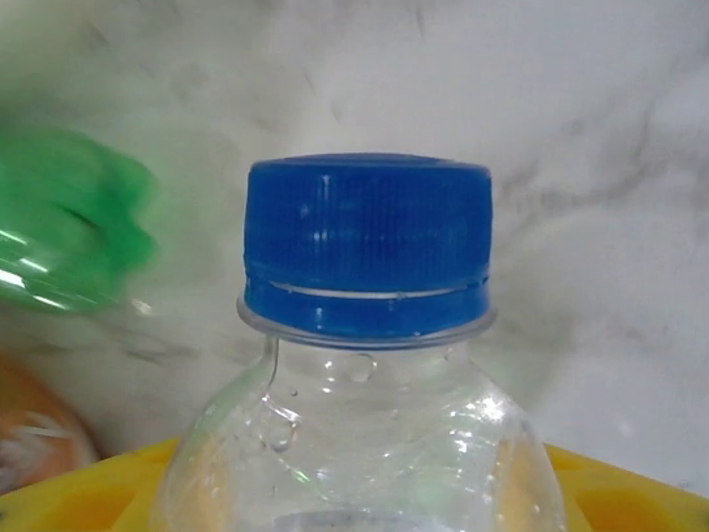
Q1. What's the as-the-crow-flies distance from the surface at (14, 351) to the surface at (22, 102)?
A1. ~4.1 inches.

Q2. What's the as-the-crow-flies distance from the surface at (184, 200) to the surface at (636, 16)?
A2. ~7.0 inches.

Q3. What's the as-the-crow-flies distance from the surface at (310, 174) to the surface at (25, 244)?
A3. ~4.4 inches.

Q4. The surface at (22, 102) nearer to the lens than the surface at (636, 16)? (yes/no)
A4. No.

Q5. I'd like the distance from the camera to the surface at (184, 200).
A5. ~7.9 inches.

